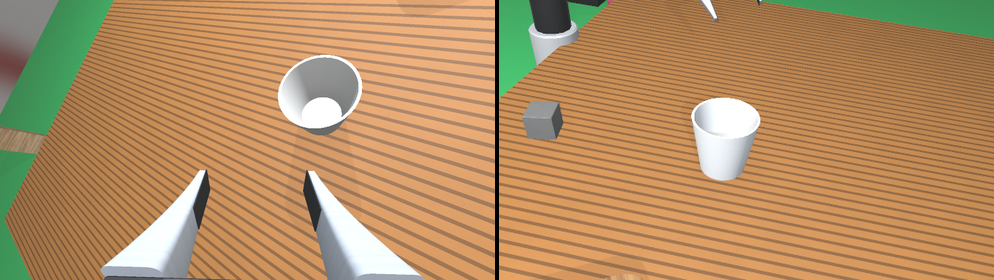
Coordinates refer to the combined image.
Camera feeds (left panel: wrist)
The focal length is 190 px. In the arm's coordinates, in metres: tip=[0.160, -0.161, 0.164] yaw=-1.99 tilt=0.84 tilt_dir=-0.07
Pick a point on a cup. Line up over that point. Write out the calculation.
Cup: pixel (320, 93)
Spot straight below the gripper: (301, 184)
Offset right in the picture ≈ 0.037 m
Offset up in the picture ≈ 0.133 m
Picture right, in the arm's axes = (cos(yaw), sin(yaw)) = (cos(-1.99), sin(-1.99)) = (-0.407, -0.913)
Picture up, in the arm's axes = (-sin(yaw), cos(yaw)) = (0.913, -0.407)
Move = offset right × picture right + offset up × picture up = 0.037 × (-0.407, -0.913) + 0.133 × (0.913, -0.407) = (0.106, -0.088) m
New position = tip + move = (0.160, -0.161) + (0.106, -0.088) = (0.266, -0.249) m
Length of the move = √(0.106² + (-0.088)²) = 0.138 m
Lined up already (within 0.02 m)? 0.138 ≥ 0.02, so no
